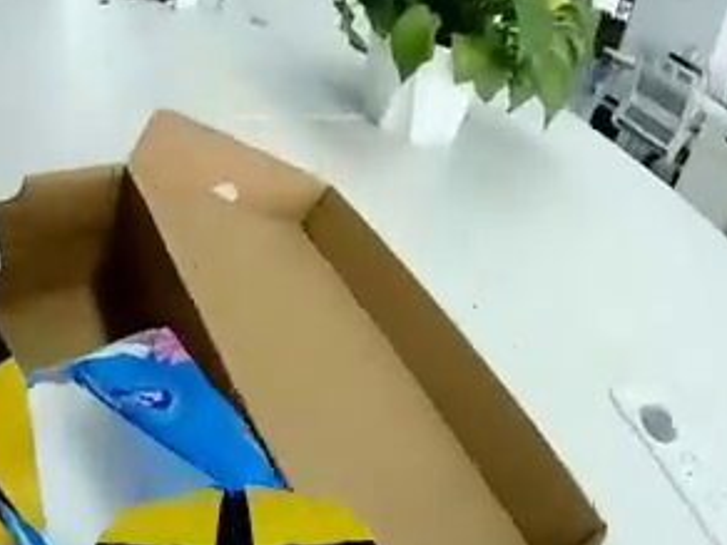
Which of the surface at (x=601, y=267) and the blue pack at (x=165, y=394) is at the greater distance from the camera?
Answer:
The surface at (x=601, y=267).
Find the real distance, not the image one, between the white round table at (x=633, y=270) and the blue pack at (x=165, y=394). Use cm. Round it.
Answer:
About 55 centimeters.
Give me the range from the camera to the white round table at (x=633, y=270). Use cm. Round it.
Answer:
About 55 centimeters.
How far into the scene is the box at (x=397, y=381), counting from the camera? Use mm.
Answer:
About 295 millimeters.
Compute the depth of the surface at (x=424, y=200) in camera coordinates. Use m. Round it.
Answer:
About 0.53 meters.
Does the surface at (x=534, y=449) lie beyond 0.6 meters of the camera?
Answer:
No.
